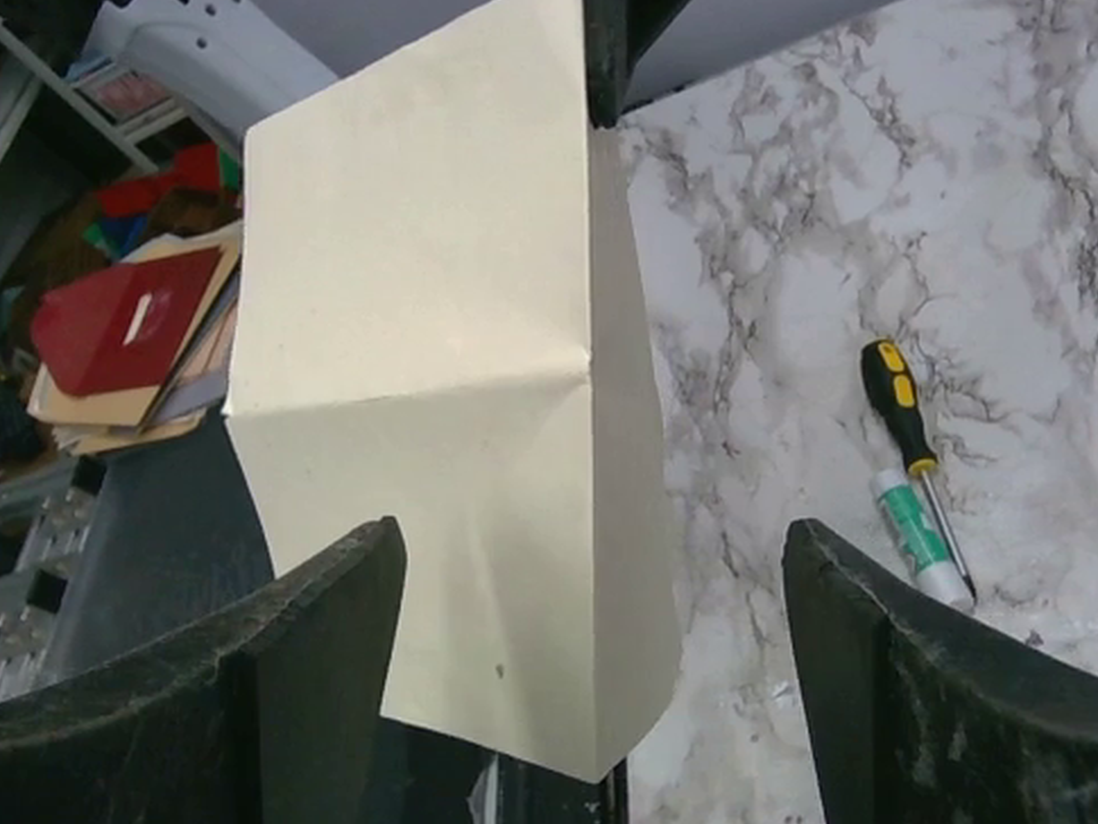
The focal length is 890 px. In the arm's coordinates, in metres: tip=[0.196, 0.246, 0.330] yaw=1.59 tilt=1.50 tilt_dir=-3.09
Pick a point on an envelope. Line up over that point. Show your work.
Envelope: pixel (444, 365)
Where the gripper would land: (605, 555)
Offset right in the picture ≈ -0.025 m
Offset up in the picture ≈ 0.036 m
Picture right, in the arm's axes = (cos(yaw), sin(yaw)) = (cos(1.59), sin(1.59)) = (-0.019, 1.000)
Picture up, in the arm's axes = (-sin(yaw), cos(yaw)) = (-1.000, -0.019)
Move = offset right × picture right + offset up × picture up = -0.025 × (-0.019, 1.000) + 0.036 × (-1.000, -0.019) = (-0.036, -0.026) m
New position = tip + move = (0.196, 0.246) + (-0.036, -0.026) = (0.160, 0.220) m
Length of the move = √((-0.036)² + (-0.026)²) = 0.044 m
Already lined up (within 0.02 m)? 0.044 ≥ 0.02, so no
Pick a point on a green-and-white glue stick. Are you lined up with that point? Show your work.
Green-and-white glue stick: pixel (902, 508)
Where the gripper would land: (605, 555)
Offset right in the picture ≈ 0.033 m
Offset up in the picture ≈ 0.155 m
Picture right, in the arm's axes = (cos(yaw), sin(yaw)) = (cos(1.59), sin(1.59)) = (-0.019, 1.000)
Picture up, in the arm's axes = (-sin(yaw), cos(yaw)) = (-1.000, -0.019)
Move = offset right × picture right + offset up × picture up = 0.033 × (-0.019, 1.000) + 0.155 × (-1.000, -0.019) = (-0.156, 0.030) m
New position = tip + move = (0.196, 0.246) + (-0.156, 0.030) = (0.040, 0.276) m
Length of the move = √((-0.156)² + 0.030²) = 0.159 m
Lined up (within 0.02 m)? 0.159 ≥ 0.02, so no
